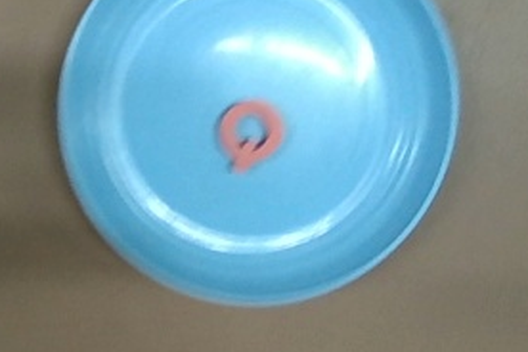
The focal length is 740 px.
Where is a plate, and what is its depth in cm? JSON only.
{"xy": [351, 39], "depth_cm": 37.8}
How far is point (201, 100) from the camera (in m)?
0.385
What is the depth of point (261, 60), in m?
0.381
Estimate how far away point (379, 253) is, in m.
0.375
